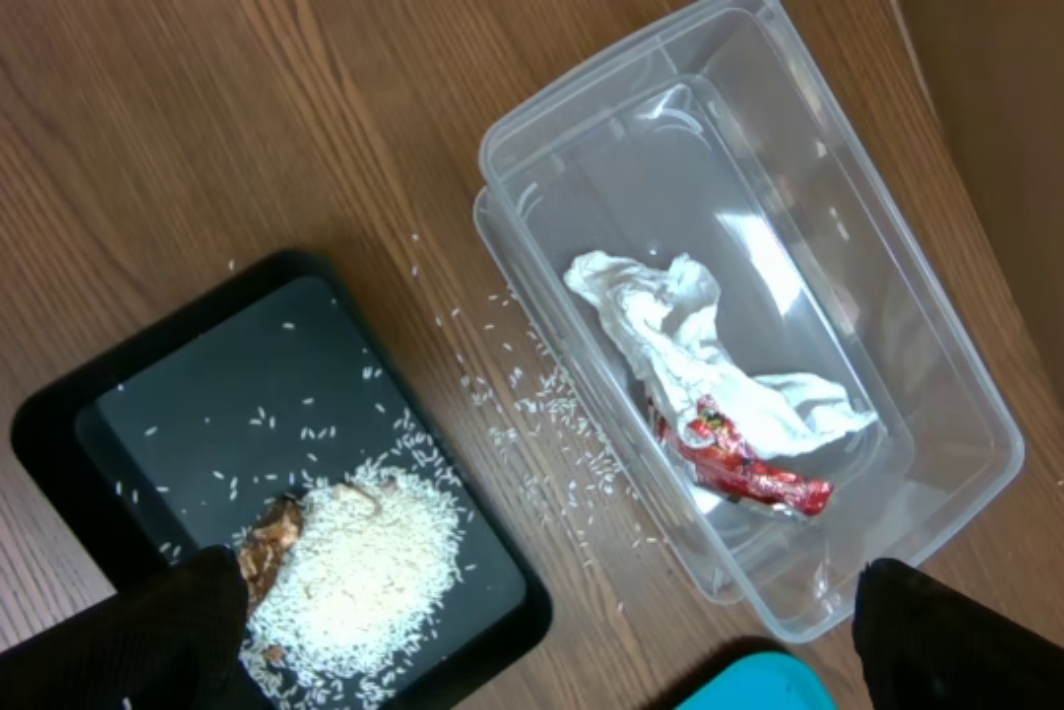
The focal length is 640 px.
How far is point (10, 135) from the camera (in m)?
0.360
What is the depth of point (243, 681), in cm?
38.0
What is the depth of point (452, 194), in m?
0.407
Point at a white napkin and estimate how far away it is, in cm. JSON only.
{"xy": [655, 304], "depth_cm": 36.3}
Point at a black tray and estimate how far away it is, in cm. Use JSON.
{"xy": [129, 432], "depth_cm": 36.8}
